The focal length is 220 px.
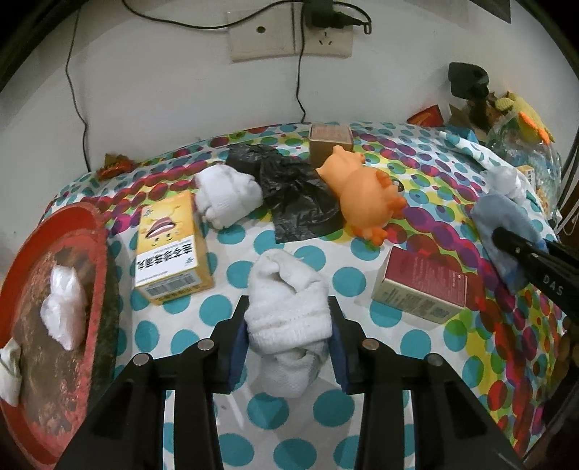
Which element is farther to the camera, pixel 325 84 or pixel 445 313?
pixel 325 84

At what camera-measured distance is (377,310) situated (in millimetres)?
139

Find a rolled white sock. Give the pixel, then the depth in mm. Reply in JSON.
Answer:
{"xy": [285, 303], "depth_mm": 99}

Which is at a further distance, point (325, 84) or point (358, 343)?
point (325, 84)

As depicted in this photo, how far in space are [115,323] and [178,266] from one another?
0.081 m

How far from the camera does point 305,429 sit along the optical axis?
9.6 centimetres

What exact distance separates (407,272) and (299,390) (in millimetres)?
92

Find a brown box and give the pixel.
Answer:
(330,143)

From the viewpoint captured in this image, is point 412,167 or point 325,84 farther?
point 325,84

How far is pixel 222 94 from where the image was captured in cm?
25.2

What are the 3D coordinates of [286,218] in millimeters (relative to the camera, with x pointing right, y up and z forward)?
(-2, 22, 182)

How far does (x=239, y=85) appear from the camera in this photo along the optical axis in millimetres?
247

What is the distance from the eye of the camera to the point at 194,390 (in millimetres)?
52

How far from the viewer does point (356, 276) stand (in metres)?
0.156

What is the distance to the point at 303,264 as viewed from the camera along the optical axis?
0.116 m

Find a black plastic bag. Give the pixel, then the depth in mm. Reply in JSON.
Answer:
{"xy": [293, 195], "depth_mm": 179}

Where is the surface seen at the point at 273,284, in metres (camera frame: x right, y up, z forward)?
(-0.007, -0.019, 0.107)

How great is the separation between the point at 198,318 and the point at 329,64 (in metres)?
0.350

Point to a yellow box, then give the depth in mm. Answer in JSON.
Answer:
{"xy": [168, 248], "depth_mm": 141}

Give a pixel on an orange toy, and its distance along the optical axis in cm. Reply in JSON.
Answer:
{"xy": [366, 195], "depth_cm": 14.6}

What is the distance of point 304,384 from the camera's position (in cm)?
9.2

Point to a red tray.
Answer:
(47,307)

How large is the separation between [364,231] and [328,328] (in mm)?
95
